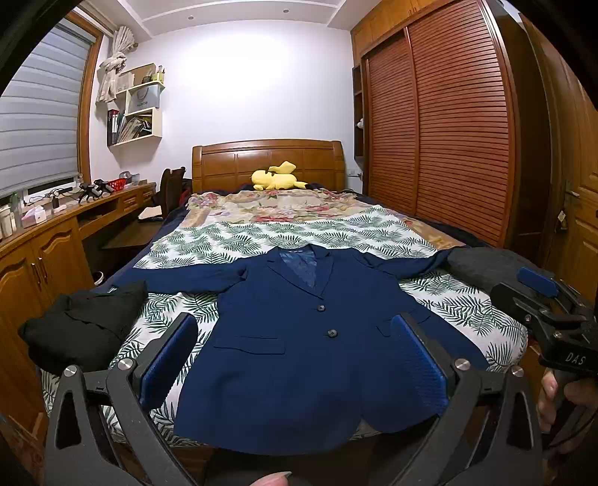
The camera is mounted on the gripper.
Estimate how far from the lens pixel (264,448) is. From where the picture was taken, pixel (264,448) is about 20.9 cm away.
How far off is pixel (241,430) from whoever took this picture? Pixel (241,430) appears at a camera distance of 22.7 cm.
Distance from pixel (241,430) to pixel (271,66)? The distance from pixel (271,66) to pixel (241,430) is 247.8 cm.
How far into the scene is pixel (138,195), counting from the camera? From the lens, pixel (138,195) is about 154.5 cm away.
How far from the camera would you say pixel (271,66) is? The range from the camera to pixel (271,66) is 168.0 cm.
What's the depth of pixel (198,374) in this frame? From the lens, pixel (198,374) is about 29.6 cm away.
